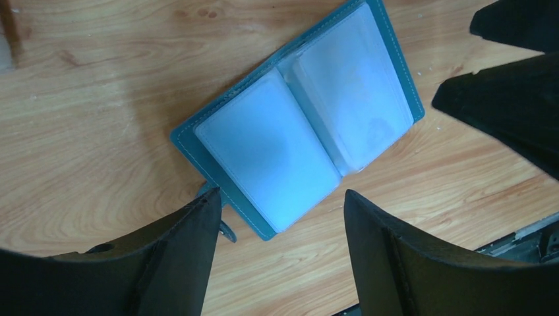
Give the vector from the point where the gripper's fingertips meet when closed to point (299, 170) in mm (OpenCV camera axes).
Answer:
(11, -11, 43)

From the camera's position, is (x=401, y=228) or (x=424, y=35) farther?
(x=424, y=35)

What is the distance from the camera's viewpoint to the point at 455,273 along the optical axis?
0.053 metres

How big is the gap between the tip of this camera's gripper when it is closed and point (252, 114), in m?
0.051

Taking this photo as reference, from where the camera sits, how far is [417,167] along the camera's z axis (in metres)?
0.246

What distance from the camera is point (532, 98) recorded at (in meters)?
0.096

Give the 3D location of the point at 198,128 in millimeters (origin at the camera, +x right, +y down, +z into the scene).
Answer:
(-47, -18, 156)

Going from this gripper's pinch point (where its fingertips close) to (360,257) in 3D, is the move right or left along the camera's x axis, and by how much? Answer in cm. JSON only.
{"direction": "right", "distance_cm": 3.2}

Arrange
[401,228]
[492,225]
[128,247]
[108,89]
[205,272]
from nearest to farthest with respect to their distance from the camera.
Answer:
[128,247], [401,228], [205,272], [108,89], [492,225]

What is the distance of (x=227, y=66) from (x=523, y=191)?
1.134ft

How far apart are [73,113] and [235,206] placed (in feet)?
0.344

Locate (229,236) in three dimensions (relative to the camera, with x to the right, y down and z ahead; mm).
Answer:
(-40, 54, 203)

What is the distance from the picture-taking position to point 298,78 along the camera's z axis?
0.173 meters

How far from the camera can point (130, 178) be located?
0.170 m

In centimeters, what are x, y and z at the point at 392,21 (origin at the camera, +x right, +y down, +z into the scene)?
(7.4, -9.5, 19.3)

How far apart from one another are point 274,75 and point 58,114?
0.382 ft

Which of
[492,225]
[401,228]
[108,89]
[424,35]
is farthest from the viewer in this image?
[492,225]

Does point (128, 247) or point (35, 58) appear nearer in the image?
point (128, 247)

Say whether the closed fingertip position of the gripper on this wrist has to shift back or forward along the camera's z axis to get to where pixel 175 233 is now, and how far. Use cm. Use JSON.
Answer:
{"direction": "back", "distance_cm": 6.2}

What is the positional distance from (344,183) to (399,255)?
0.149 m

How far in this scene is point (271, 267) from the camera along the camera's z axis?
0.228 meters

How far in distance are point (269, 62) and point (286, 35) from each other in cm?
2.0

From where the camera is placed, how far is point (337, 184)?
0.208 metres

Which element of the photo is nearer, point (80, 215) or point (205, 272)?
point (205, 272)

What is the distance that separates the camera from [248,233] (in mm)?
210

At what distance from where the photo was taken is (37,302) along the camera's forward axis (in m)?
0.042
